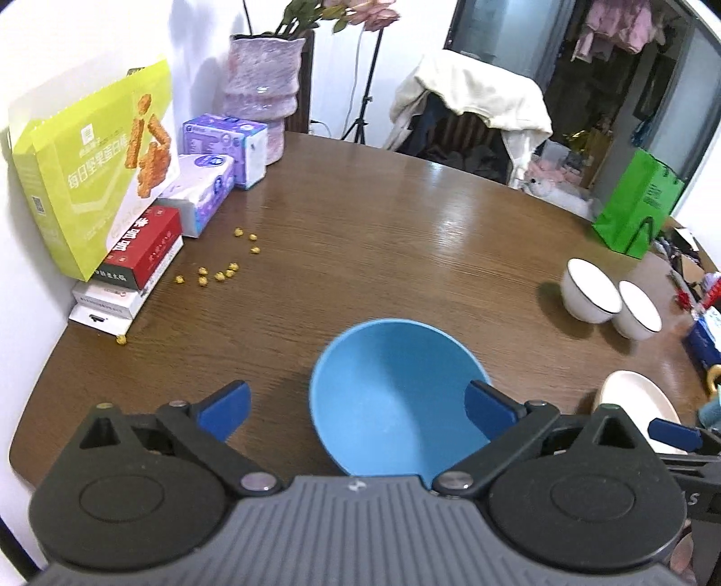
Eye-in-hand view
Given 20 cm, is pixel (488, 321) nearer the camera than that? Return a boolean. False
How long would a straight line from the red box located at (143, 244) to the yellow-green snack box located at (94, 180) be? 9.8 cm
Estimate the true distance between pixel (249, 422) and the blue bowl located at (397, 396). 14.0 cm
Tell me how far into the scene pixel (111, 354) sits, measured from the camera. 28.4 cm
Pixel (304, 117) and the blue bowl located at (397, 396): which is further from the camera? Pixel (304, 117)
